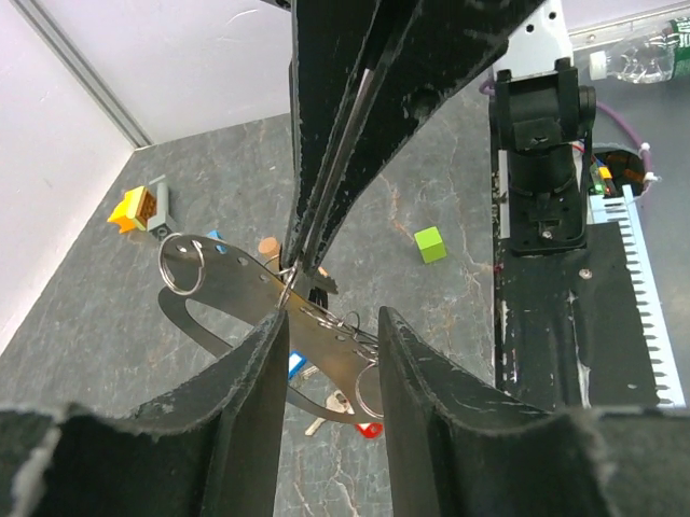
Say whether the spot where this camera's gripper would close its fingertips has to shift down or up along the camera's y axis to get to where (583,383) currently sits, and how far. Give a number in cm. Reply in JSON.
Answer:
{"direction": "down", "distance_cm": 8.2}

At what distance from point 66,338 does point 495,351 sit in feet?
1.889

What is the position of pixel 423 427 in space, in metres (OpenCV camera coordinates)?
(0.012, 0.025, 0.070)

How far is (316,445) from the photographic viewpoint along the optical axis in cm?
42.4

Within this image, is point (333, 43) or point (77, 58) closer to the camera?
point (333, 43)

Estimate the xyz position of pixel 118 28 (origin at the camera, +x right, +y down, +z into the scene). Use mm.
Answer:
(-392, -398, 794)

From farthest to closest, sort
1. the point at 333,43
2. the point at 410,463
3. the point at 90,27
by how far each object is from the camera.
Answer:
the point at 90,27, the point at 333,43, the point at 410,463

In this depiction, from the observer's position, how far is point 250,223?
66.1 cm

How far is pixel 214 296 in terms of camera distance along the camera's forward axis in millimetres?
176

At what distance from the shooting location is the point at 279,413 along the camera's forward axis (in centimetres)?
11.5

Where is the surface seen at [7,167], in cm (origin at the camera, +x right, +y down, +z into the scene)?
(-54.4, -14.7, 73.6)

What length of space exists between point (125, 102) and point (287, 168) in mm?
440

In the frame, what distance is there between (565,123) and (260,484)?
0.409 metres

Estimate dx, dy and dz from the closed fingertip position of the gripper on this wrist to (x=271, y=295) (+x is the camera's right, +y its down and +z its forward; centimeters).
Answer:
(-2.3, -0.5, 2.4)

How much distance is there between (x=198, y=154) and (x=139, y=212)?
169mm

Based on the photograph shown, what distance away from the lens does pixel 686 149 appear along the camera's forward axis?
48.1cm

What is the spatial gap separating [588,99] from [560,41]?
0.056 meters

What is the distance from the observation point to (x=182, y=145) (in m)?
0.887

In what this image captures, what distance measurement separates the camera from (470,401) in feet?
0.256

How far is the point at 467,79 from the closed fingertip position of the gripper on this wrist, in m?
0.080

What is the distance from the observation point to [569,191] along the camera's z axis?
48.6 centimetres

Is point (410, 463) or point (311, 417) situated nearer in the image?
point (410, 463)

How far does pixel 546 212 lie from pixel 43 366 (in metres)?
0.666

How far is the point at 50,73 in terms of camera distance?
0.814 m

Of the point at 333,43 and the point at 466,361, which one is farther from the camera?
the point at 466,361

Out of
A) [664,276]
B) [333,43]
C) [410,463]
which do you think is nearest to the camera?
[410,463]

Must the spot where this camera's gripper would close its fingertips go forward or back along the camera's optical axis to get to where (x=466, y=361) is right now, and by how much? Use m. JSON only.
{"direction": "forward", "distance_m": 0.276}
